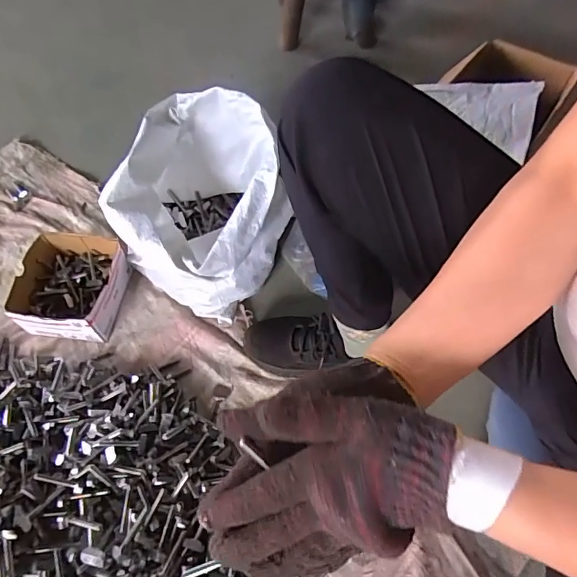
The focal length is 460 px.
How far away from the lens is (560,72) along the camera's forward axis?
2.649 ft

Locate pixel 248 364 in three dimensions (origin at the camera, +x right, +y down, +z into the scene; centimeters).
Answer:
(-6.1, 11.6, 70.2)

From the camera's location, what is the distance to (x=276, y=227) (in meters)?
0.690

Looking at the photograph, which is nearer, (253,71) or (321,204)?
(321,204)

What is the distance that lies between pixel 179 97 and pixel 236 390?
425mm

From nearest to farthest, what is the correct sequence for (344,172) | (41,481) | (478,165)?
(344,172), (478,165), (41,481)

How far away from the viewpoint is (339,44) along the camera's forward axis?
3.714ft

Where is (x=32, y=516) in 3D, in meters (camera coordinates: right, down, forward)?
(-0.308, 0.275, 0.556)

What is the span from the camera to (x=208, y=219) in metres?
0.767

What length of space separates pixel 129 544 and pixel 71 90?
1.107m

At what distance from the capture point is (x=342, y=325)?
23.77 inches

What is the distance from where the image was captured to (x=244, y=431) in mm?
299

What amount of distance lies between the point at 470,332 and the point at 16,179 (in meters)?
0.915

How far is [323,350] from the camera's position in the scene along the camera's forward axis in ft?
2.061

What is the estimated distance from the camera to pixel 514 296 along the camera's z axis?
1.014 feet

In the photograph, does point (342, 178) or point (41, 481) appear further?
point (41, 481)

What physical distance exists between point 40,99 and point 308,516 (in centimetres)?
128.6

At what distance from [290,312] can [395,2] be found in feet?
2.902

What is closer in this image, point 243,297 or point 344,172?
point 344,172

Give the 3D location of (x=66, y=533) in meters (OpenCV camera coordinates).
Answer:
(-0.267, 0.294, 0.555)

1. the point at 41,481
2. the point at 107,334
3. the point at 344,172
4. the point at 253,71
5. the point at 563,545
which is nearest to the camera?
the point at 563,545

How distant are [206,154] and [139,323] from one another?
28.9cm

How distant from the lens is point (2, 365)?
0.710 m
